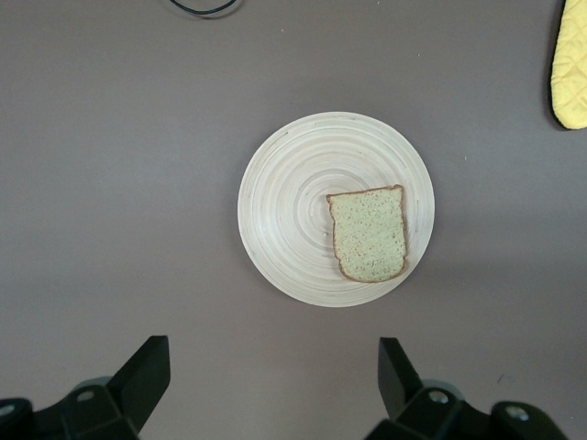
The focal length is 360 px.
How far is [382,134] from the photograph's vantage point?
54.1cm

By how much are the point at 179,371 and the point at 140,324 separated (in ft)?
0.348

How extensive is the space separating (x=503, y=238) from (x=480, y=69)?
0.899 ft

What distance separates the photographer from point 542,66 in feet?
1.807

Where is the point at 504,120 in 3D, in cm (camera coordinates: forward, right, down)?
(56.2, 33.2, -16.5)

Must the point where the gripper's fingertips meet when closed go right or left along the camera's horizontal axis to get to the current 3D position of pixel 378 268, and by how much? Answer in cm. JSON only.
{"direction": "right", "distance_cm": 13.7}

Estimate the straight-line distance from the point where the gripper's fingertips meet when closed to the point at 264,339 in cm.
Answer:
46.8

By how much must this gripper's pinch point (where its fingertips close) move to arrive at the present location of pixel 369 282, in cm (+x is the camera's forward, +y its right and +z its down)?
(39.1, 12.4, 3.0)

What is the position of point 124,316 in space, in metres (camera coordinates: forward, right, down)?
(0.613, -0.299, 0.161)

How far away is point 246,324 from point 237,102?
14.61 inches

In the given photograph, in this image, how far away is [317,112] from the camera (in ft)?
1.893

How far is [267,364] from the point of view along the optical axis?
613 mm

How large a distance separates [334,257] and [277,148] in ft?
0.646

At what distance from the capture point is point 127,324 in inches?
24.19

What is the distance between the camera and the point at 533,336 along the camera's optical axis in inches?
23.21

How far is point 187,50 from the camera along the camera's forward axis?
1.869ft

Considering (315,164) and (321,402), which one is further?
(321,402)

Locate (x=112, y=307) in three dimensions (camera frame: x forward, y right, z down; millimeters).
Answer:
(612, -319, 145)

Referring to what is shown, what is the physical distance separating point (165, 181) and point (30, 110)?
254 mm

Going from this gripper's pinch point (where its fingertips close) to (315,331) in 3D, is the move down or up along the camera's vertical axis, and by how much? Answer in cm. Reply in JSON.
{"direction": "down", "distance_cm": 12.1}

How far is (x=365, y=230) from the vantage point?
1.815 feet

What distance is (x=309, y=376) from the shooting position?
612 millimetres

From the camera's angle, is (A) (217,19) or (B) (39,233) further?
(B) (39,233)

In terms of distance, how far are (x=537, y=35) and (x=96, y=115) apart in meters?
0.713
